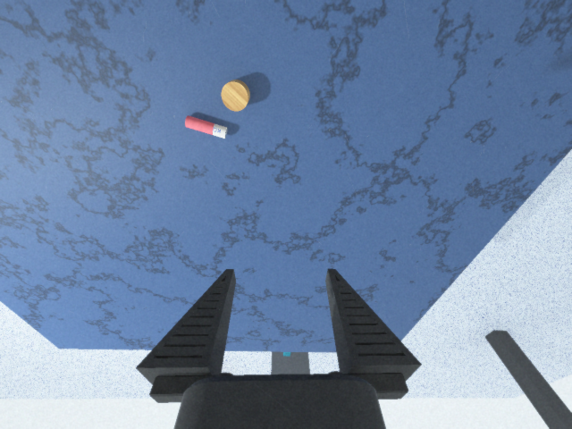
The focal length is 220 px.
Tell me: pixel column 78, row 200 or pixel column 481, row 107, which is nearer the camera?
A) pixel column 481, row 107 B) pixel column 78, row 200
A)
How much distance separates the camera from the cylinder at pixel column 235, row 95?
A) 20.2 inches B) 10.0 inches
B)
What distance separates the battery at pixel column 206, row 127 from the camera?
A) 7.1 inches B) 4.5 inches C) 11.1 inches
C)
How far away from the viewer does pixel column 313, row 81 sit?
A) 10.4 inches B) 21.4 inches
A)
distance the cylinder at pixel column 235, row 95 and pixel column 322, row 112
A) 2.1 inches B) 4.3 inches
B)
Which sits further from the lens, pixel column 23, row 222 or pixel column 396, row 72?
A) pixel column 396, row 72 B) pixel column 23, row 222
B)
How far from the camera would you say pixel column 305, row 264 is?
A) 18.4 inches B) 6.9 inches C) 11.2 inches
A)
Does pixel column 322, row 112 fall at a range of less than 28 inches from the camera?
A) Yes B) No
A)
